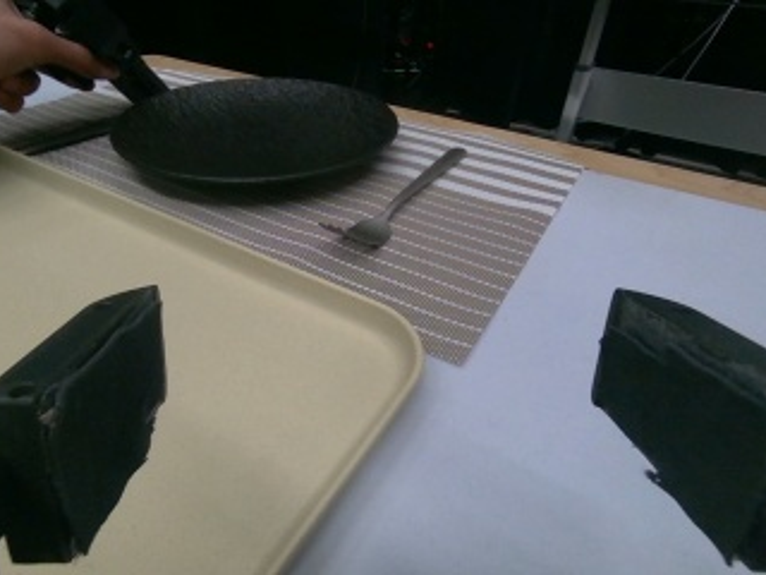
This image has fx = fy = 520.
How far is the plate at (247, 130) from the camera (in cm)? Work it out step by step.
Physical span ≈ 20.1 cm
Opposite edges: (113, 131), (396, 131)
Span in pixels = 396 − 113 = 283 px
Depth = focal length × physical span / span in pixels = 520 × 20.1 / 283 = 36.9 cm
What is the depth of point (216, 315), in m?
0.240
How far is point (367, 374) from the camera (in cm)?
21.1
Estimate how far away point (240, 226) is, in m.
0.306
